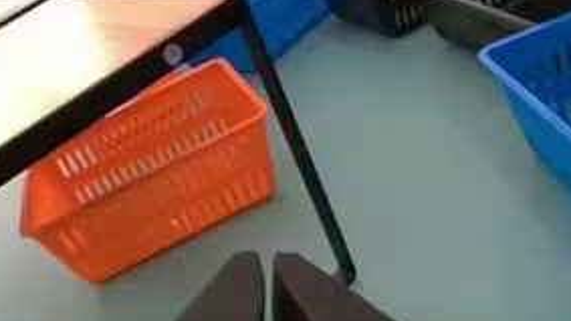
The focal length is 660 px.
### Of the spot at pixel (107, 158) and the spot at pixel (475, 253), which lies nearer to the camera?
The spot at pixel (475, 253) is the nearer one.

### Of the spot at pixel (124, 261) and the spot at pixel (438, 172), which lies nearer to the camera?
The spot at pixel (438, 172) is the nearer one.

### Of the spot at pixel (557, 239) and the spot at pixel (356, 202), which lies nearer to the camera?
The spot at pixel (557, 239) is the nearer one.

### what is distance of the spot at pixel (533, 176) to the camera
The spot at pixel (533, 176) sits about 282 mm away.

